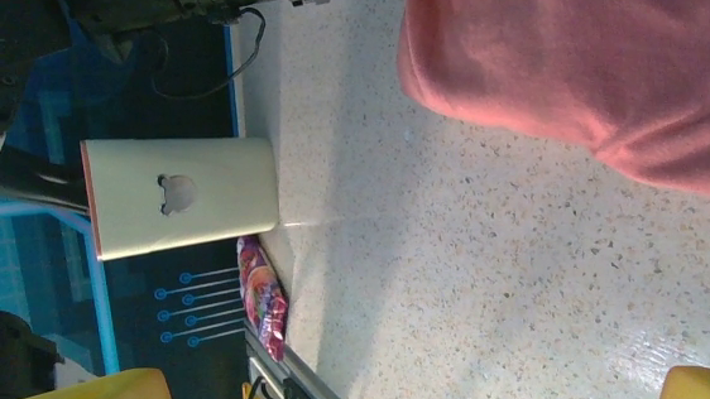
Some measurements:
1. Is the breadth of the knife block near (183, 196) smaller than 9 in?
Yes
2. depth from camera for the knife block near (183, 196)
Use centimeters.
55.6 cm
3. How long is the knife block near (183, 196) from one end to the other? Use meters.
0.200 m
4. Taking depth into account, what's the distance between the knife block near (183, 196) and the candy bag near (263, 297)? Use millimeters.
163 mm
